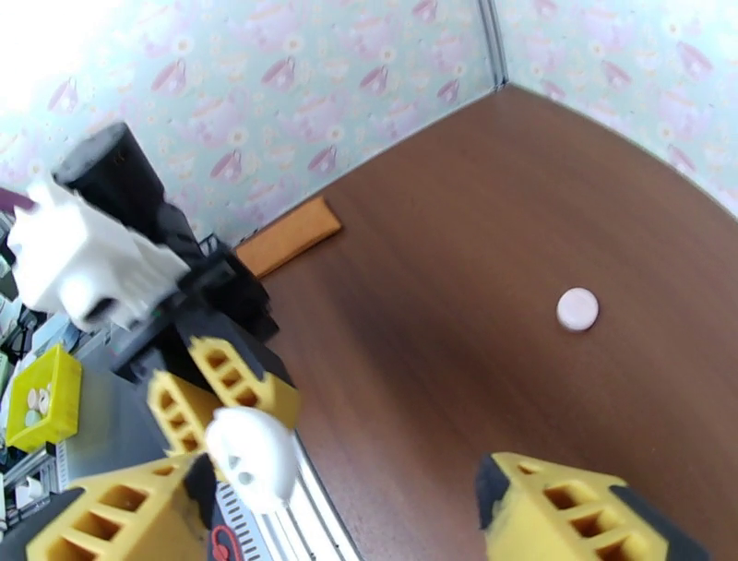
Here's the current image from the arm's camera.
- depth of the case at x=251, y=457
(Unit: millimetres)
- 136 mm
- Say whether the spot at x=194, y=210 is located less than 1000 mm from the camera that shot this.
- yes
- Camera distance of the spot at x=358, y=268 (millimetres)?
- 538 mm
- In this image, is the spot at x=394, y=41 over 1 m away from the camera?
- no
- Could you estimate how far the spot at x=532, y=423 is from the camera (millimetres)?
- 339 mm
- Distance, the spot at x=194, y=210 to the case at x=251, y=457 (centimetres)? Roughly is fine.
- 61 cm
